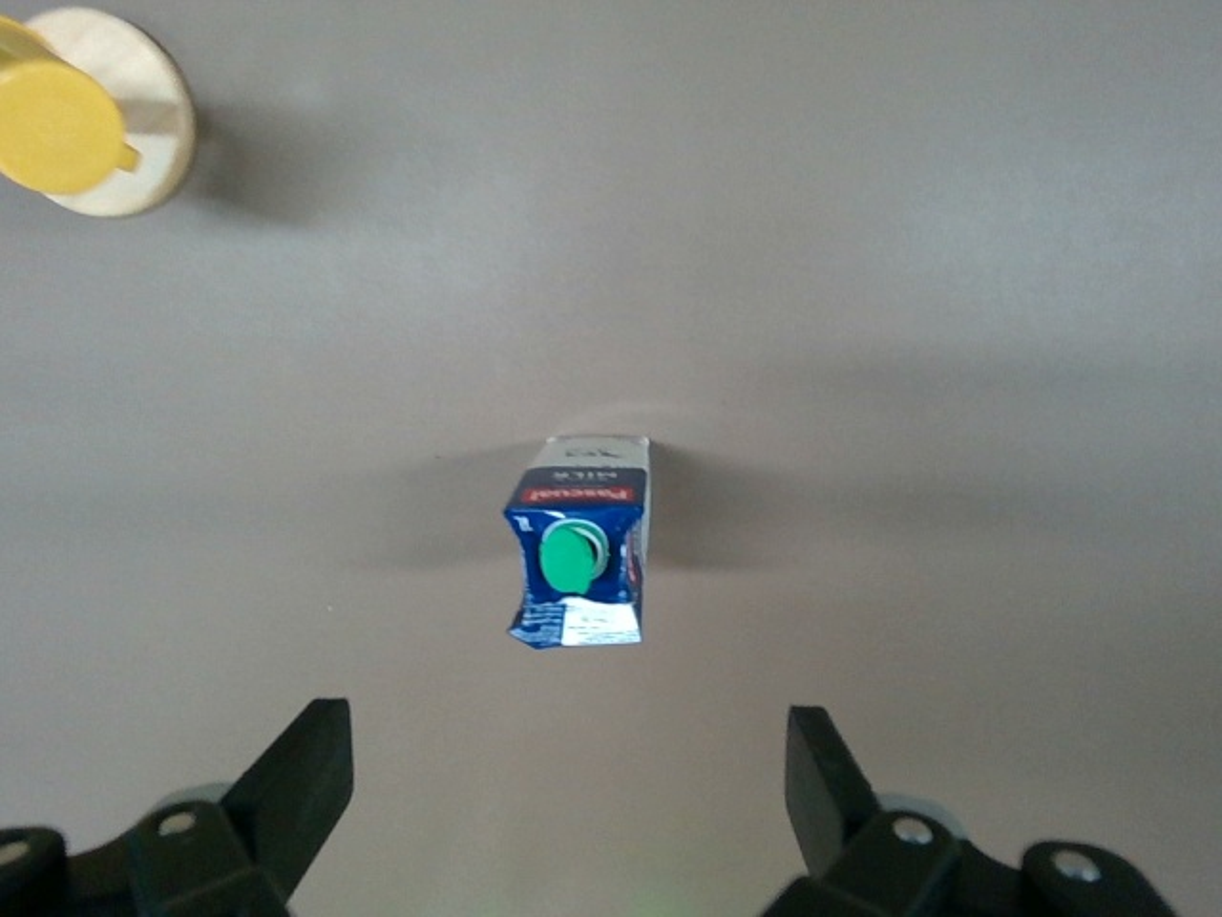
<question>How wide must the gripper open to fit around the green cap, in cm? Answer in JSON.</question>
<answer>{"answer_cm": 3}</answer>
